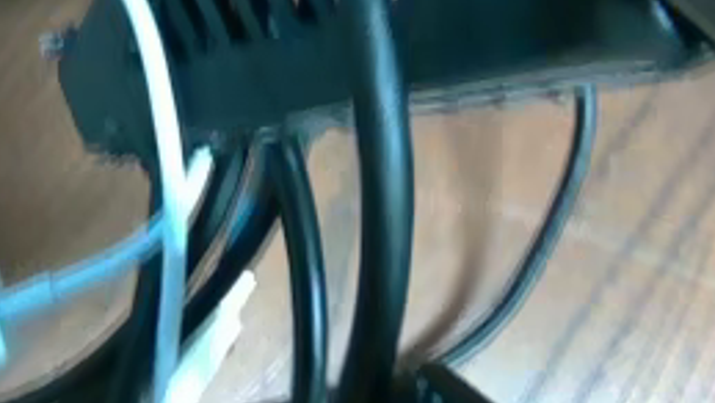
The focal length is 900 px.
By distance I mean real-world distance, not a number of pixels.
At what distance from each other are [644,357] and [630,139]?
0.190 ft

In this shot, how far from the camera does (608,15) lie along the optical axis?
79 mm

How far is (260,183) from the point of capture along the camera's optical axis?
0.415 feet

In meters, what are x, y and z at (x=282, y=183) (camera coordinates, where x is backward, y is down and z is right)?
(-0.125, -0.002, -0.011)

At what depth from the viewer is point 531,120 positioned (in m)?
0.26

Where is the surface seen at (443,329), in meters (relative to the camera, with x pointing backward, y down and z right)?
(-0.247, 0.032, 0.020)

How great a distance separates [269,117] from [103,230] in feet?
0.43

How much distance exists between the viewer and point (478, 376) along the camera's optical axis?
24.7 centimetres

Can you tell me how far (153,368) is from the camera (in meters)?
0.12

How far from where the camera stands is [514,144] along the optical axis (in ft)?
0.85

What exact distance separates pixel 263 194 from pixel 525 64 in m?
0.05

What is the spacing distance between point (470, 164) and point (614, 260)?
4.5 cm

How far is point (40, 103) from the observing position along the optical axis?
0.23 metres

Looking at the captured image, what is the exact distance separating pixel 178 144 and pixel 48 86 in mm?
130

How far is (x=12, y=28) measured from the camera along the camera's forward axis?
225 millimetres

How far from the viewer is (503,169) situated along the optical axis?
10.13 inches

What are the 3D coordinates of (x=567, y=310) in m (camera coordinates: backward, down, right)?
(-0.257, 0.028, 0.052)

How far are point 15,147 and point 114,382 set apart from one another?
4.82 inches
